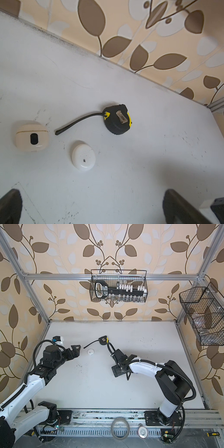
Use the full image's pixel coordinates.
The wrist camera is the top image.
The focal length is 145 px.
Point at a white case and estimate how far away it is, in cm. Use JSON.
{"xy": [83, 155], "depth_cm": 28.4}
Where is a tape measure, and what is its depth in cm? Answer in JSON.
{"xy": [117, 120], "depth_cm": 35.3}
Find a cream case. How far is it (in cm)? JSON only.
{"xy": [31, 136], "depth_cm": 24.9}
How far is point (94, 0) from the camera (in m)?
0.391
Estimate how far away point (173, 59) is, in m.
0.546
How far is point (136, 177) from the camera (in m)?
0.342
